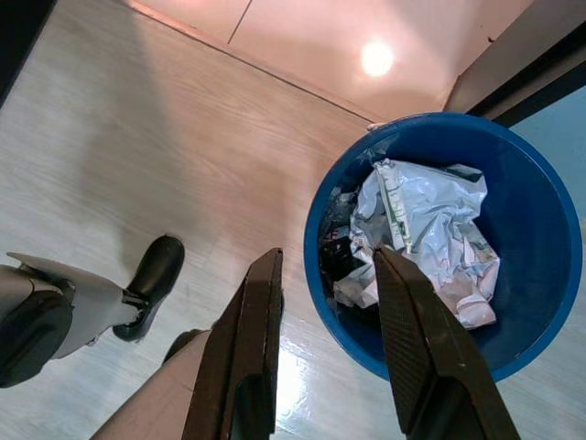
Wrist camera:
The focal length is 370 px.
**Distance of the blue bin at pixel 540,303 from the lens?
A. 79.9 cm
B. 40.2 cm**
B

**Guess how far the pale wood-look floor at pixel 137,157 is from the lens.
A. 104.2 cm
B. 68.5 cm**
B

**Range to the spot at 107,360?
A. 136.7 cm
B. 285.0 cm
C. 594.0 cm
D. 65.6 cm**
D

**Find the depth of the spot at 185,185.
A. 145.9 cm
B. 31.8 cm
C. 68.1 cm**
C

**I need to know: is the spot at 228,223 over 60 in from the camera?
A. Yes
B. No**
B

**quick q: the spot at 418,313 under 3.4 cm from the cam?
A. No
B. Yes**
A

